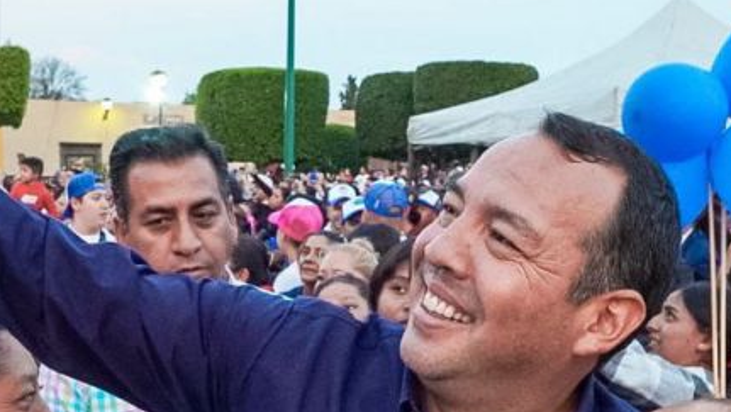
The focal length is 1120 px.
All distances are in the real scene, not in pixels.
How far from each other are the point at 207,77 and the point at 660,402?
36.8 metres

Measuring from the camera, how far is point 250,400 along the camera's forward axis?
1.88 meters

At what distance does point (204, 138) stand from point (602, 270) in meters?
1.67

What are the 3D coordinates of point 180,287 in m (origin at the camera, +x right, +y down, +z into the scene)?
(-0.32, 0.14, 1.91)

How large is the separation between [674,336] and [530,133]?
9.87 ft

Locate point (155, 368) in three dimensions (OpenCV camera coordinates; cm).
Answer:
(-36, 28, 187)

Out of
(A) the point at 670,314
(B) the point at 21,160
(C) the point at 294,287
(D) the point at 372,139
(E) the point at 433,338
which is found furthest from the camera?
(D) the point at 372,139

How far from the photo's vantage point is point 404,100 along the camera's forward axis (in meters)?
40.3

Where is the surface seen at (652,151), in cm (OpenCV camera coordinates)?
(88, -16, 353)

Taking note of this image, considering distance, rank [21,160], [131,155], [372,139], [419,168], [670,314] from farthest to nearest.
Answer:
[372,139] > [419,168] > [21,160] > [670,314] > [131,155]

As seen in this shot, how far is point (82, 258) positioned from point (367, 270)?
4.41 meters

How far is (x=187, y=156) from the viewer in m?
3.09

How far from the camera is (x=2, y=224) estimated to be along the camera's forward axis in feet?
5.72

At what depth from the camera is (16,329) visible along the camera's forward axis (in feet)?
5.92

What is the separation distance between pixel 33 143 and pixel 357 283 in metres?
41.7

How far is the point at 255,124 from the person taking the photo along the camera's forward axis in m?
37.9

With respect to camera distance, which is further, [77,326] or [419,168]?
[419,168]

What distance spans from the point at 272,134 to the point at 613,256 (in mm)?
36441

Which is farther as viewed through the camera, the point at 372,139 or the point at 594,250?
the point at 372,139

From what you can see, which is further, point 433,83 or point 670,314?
point 433,83

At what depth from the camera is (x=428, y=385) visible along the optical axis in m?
1.81

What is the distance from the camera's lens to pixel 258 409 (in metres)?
1.86

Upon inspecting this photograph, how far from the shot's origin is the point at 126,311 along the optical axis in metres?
1.83
